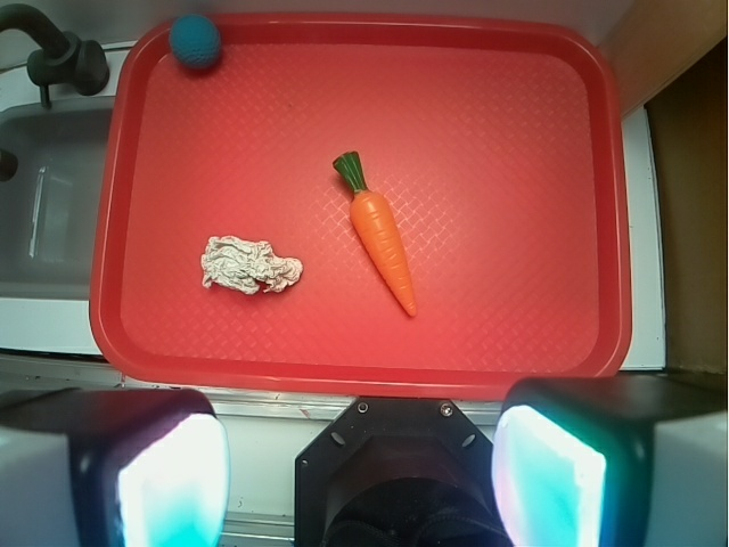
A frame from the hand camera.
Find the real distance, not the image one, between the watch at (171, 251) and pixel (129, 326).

Watch not visible

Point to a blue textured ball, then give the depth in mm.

(196, 41), 293 millimeters

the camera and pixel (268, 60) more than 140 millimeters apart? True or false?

True

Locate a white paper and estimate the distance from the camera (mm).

(248, 264), 271 millimeters

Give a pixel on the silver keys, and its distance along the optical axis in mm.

Can't see any silver keys

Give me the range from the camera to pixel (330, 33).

309 millimeters

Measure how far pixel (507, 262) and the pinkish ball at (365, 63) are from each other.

No pinkish ball in view

